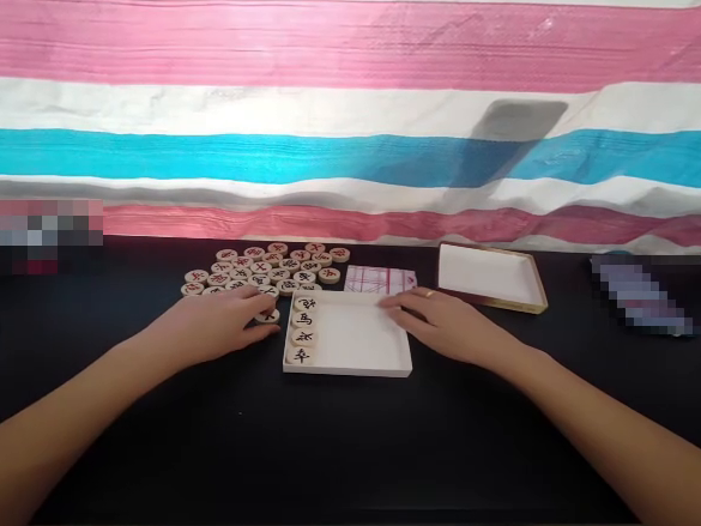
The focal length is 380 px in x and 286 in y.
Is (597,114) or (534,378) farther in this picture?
(597,114)

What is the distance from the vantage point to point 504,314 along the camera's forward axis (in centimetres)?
46.1

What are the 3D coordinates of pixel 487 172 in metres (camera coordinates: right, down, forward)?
(0.147, -0.130, 0.429)

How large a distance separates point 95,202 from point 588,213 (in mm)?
643

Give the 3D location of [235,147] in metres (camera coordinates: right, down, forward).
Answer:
(-0.117, -0.155, 0.380)

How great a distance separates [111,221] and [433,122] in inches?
16.55

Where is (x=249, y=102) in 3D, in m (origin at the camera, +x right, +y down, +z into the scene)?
(-0.090, -0.187, 0.331)

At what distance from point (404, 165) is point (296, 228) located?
0.19 metres

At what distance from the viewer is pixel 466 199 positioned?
0.48 metres

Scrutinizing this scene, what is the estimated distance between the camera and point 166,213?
0.48 meters

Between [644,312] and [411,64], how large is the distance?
445mm

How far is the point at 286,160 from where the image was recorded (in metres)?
0.40

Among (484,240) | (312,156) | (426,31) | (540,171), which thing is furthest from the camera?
(484,240)

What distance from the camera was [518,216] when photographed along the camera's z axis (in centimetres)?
50.7

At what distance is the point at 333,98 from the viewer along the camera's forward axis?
334 mm

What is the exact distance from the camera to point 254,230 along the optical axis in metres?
0.53

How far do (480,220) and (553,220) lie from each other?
0.347 feet

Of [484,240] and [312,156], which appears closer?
[312,156]

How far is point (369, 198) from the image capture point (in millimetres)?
448

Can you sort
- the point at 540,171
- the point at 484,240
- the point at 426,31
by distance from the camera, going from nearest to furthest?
the point at 426,31 → the point at 540,171 → the point at 484,240

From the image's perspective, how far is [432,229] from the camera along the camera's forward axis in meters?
0.53

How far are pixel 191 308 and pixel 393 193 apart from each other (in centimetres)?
27.6
